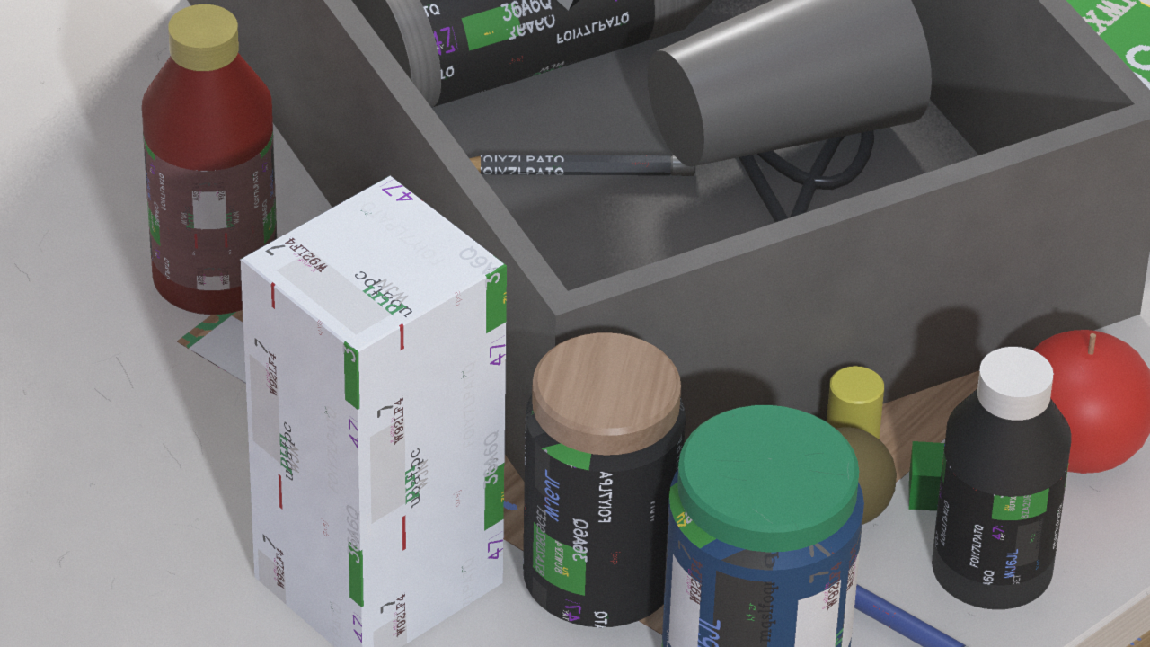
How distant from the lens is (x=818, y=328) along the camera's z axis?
72.74 inches

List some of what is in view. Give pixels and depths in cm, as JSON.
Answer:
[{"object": "pencil", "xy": [581, 164], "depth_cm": 200.1}, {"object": "jar", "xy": [600, 478], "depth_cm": 173.2}]

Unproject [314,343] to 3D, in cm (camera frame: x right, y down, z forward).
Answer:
(-10.2, 0.8, 167.8)

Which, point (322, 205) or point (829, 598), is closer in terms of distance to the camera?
point (829, 598)

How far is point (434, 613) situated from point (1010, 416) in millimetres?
254

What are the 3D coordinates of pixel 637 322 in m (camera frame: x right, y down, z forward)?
(0.026, -0.001, 1.790)

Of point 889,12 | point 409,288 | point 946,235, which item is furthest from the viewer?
point 889,12

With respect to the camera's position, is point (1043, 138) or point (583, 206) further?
point (583, 206)

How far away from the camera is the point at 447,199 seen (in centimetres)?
184.1

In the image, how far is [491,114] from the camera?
203.8 cm

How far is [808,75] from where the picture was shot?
196.2 cm

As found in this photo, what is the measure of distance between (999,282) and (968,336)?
0.099 ft

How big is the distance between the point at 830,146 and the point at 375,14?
223 millimetres

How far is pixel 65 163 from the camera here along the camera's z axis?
201.1 centimetres

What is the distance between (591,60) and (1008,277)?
27.9 centimetres

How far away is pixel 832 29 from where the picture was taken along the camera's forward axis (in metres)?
1.968

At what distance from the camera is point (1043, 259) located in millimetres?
1890

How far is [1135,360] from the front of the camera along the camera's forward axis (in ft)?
6.067
